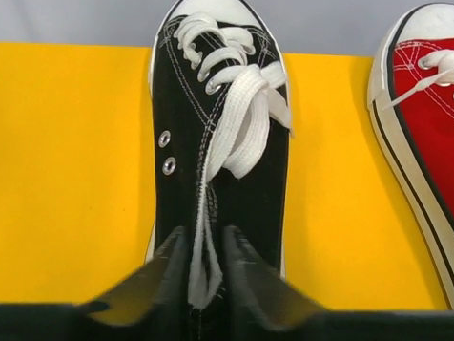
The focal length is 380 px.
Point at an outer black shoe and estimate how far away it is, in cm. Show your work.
Position in the image: (217, 75)
Edges: (156, 184), (285, 184)
Size in pixels = 285 - 156 = 129 px
Physical size ≈ 6.3 cm
Distance = focal length · physical size / size in pixels = 380 · 6.3 / 129 = 18.6 cm
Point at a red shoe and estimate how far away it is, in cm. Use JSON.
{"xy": [443, 98], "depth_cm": 21.7}
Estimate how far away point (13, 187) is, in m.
0.213
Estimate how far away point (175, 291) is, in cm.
8.6
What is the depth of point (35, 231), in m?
0.199
